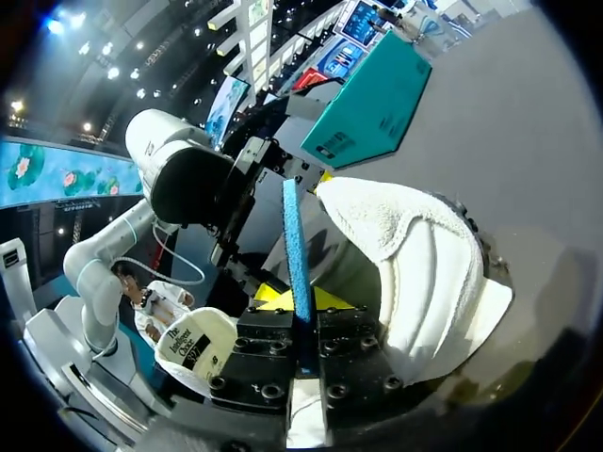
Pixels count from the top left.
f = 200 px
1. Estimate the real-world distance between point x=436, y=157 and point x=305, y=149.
roughly 18.6 inches
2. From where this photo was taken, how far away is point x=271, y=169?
roughly 6.6 inches
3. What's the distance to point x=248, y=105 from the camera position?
roughly 251.1 inches
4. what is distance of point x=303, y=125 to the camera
roughly 97.9 inches
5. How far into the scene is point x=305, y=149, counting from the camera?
roughly 24.6 inches
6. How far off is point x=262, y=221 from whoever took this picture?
roughly 100.5 inches
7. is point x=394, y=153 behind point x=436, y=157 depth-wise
yes
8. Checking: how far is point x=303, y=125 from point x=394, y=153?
roughly 96.2 inches
